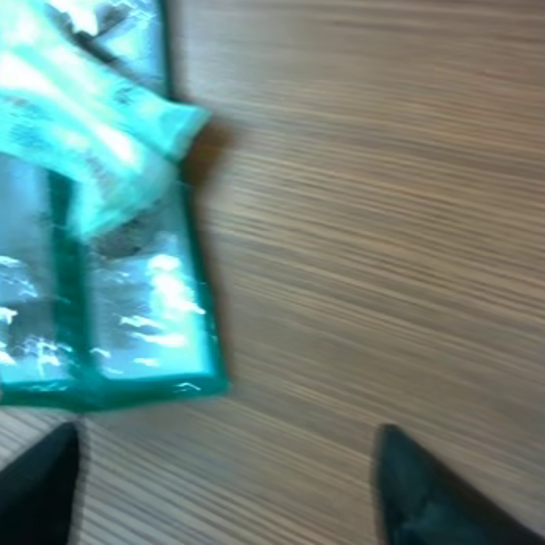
is the gripper right of the green packet at pixel (102, 343) Yep
Compute the distance along the gripper's forward axis from the finger tips to the green packet at pixel (102, 343). (in inches) Roughly is fine. Roughly 6 in
